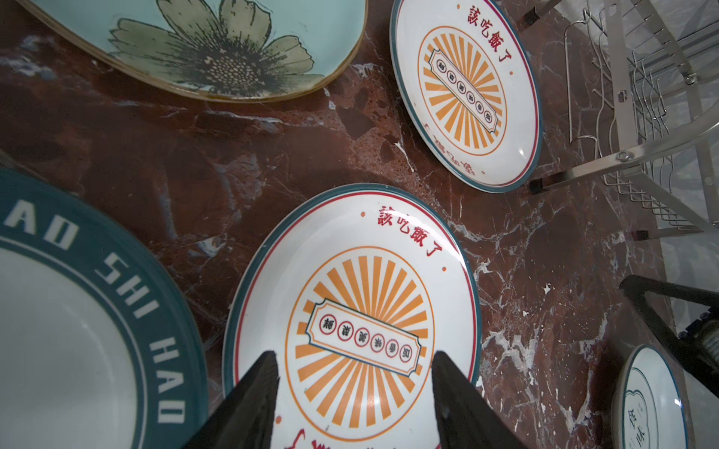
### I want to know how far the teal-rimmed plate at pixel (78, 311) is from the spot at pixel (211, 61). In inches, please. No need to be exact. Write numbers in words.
Five inches.

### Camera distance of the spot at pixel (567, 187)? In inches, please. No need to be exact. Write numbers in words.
Thirteen inches.

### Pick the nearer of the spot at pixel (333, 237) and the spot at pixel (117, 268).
The spot at pixel (117, 268).

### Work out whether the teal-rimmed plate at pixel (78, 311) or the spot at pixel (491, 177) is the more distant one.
The spot at pixel (491, 177).

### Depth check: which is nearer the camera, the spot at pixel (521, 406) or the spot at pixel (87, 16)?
The spot at pixel (87, 16).

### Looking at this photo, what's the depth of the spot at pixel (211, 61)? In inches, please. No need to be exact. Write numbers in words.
Six inches.

